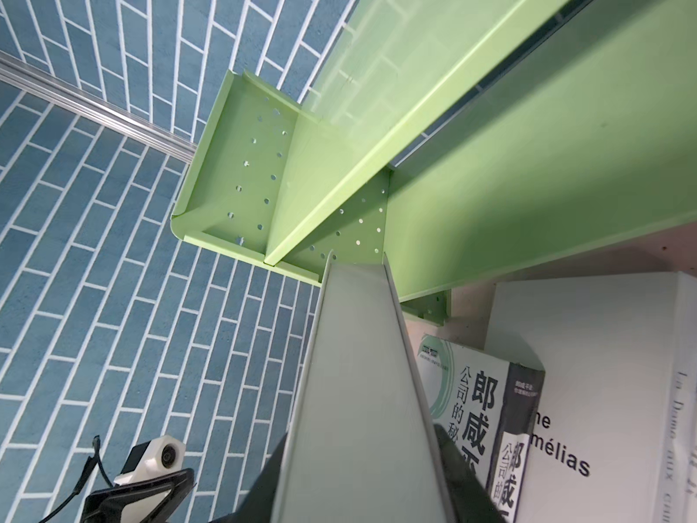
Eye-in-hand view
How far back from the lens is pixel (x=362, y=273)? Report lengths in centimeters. About 17.7 centimeters from the camera.
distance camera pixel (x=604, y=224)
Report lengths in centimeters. Approximately 18.2 centimeters.
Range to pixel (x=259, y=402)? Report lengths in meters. Depth: 0.664 meters.
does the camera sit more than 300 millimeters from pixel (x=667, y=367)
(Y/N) N
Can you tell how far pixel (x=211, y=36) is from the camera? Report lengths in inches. About 19.8 inches from the camera.
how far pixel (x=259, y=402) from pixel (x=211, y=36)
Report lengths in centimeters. The distance is about 66.1 centimeters.
